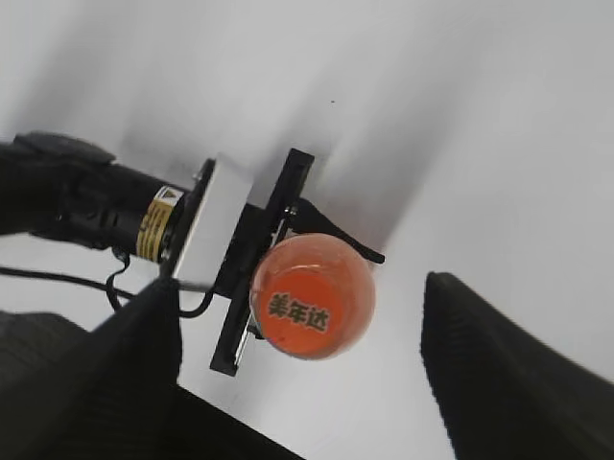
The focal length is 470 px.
Question: From the camera, how far is the cap at pixel (304,310)?
A: 688 mm B: 164 mm C: 336 mm D: 1410 mm
Answer: B

